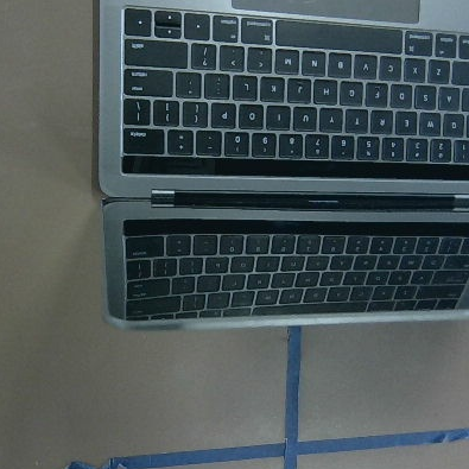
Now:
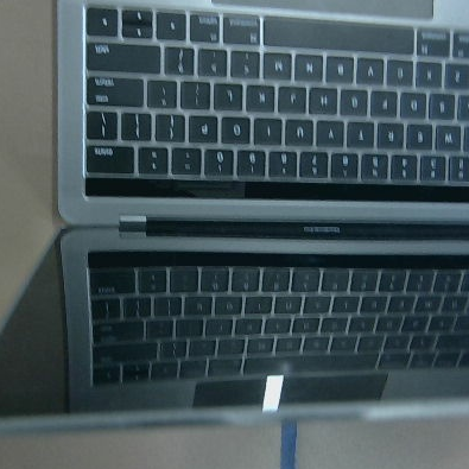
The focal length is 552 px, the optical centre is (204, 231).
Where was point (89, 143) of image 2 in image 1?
[126, 127]
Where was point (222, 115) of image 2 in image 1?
[240, 103]
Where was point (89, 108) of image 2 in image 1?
[126, 97]
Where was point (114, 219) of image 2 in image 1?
[147, 192]
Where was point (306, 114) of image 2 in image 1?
[311, 103]
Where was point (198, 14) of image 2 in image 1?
[220, 16]
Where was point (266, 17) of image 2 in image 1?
[278, 19]
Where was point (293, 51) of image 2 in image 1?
[301, 48]
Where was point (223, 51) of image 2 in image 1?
[241, 48]
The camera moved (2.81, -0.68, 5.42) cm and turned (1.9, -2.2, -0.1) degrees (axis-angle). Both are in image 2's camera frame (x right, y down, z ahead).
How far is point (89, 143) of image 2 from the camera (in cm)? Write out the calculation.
Same point in image 1: (126, 127)
Lens distortion: small
With the camera's turn undone = (126, 127) rotated by (-1.9, 2.2, 0.1) degrees = (148, 146)
Parallax in x = 148 − 89 = 59 px
Pixels from centre = 148 − 204 = -56 px
Depth = (focal length × move right − pixels from centre × move ahead) ÷ parallax = (552 × 2.81 − (-56) × 5.42) ÷ 59 = (1551.12 − (-303.52)) ÷ 59 = 1854.64 ÷ 59 = 31.4 cm
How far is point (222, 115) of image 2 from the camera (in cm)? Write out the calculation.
Same point in image 1: (240, 103)
Lens distortion: small
With the camera's turn undone = (240, 103) rotated by (-1.9, 2.2, 0.1) degrees = (261, 122)
Parallax in x = 261 − 222 = 39 px
Pixels from centre = 261 − 204 = 57 px
Depth = (focal length × move right − pixels from centre × move ahead) ÷ parallax = (552 × 2.81 − 57 × 5.42) ÷ 39 = (1551.12 − 308.94) ÷ 39 = 1242.18 ÷ 39 = 31.9 cm
